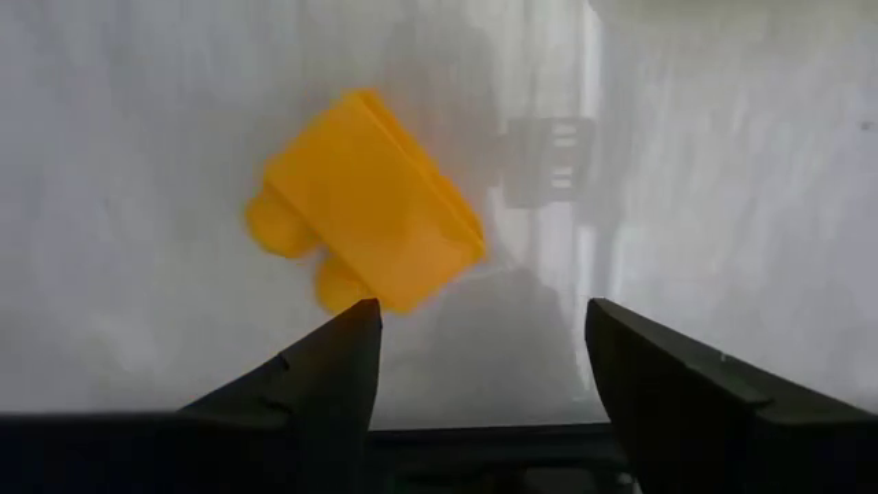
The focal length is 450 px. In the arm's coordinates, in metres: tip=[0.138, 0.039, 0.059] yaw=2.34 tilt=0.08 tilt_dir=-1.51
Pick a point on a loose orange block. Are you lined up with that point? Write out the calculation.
Loose orange block: pixel (368, 242)
Going straight down, the gripper lands at: (479, 266)
Offset right in the picture ≈ -0.037 m
Offset up in the picture ≈ 0.008 m
Picture right, in the arm's axes = (cos(yaw), sin(yaw)) = (cos(2.34), sin(2.34)) = (-0.696, 0.718)
Picture up, in the arm's axes = (-sin(yaw), cos(yaw)) = (-0.718, -0.696)
Move = offset right × picture right + offset up × picture up = -0.037 × (-0.696, 0.718) + 0.008 × (-0.718, -0.696) = (0.020, -0.032) m
New position = tip + move = (0.138, 0.039) + (0.020, -0.032) = (0.158, 0.007) m
Length of the move = √(0.020² + (-0.032)²) = 0.038 m
Lined up (within 0.02 m)? 0.038 ≥ 0.02, so no
